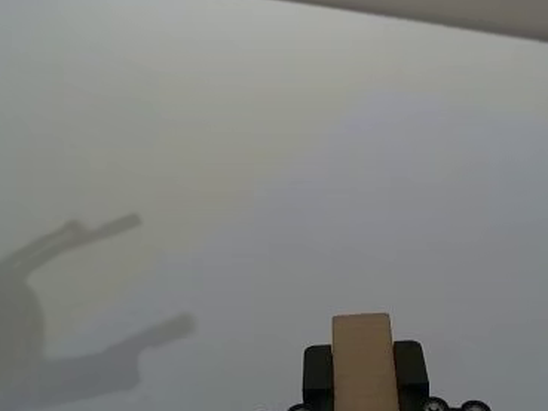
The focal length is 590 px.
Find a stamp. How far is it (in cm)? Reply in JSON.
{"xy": [367, 395], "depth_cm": 15.6}
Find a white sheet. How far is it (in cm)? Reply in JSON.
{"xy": [468, 255], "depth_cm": 27.8}
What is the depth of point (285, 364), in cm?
23.9
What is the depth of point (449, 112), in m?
0.371
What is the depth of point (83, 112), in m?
0.406
